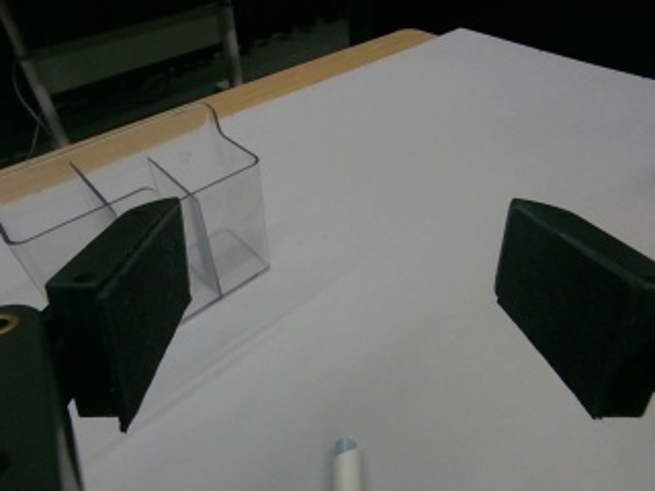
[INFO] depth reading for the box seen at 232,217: 25.9 centimeters
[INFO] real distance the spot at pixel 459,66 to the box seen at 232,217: 44.6 centimeters
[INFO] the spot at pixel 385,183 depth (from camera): 39.0 centimeters
